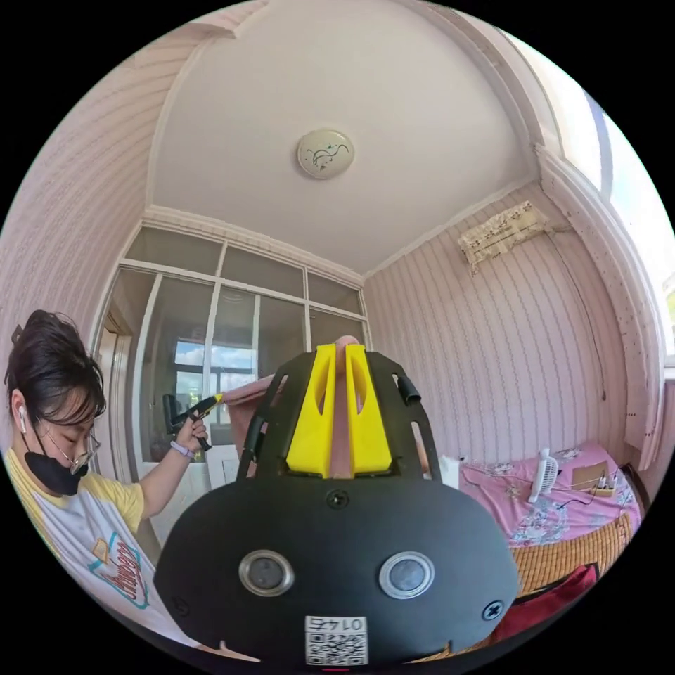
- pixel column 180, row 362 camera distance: 4.6 ft
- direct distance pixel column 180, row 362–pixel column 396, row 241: 9.3 ft
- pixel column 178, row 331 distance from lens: 4.8 ft
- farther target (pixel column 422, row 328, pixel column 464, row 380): pixel column 422, row 328
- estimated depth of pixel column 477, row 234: 4.9 ft
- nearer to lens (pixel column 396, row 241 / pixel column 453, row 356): pixel column 453, row 356
